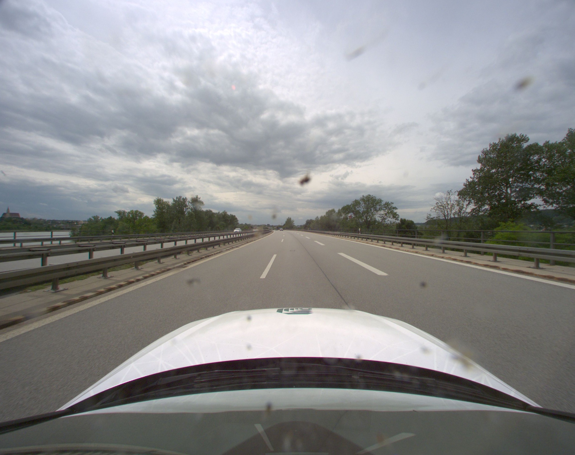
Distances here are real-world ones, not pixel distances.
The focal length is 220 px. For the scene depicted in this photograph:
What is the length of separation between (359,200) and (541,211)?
38.5 meters

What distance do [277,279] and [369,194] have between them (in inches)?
2564

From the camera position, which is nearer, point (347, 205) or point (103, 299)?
point (103, 299)

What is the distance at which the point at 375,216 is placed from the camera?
5641cm

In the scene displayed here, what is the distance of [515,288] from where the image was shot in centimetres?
478

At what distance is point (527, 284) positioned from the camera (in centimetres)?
502

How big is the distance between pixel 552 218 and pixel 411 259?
6136cm

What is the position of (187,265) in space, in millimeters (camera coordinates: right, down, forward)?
(-4506, 1658, 9313)

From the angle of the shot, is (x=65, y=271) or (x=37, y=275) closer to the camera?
(x=37, y=275)

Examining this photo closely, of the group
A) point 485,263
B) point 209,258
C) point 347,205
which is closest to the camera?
point 485,263

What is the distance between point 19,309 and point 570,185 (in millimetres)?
67062

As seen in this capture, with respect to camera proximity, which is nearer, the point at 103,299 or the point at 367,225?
the point at 103,299

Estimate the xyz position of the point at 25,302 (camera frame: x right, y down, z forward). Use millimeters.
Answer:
(-5257, 1491, 4255)

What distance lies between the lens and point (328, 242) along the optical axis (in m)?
20.0

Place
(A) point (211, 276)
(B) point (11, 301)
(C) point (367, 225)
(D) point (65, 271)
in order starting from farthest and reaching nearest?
1. (C) point (367, 225)
2. (A) point (211, 276)
3. (D) point (65, 271)
4. (B) point (11, 301)

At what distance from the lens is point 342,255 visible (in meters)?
11.3

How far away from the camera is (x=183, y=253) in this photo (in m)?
11.6

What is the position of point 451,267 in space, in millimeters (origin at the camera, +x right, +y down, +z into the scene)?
(5406, 1379, 7290)

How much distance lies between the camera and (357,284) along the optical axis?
5620 millimetres

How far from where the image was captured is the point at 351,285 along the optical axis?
546 centimetres

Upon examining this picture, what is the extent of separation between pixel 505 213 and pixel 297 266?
193 ft

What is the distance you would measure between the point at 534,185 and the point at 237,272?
56433 mm

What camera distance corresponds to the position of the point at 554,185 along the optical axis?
3660 centimetres
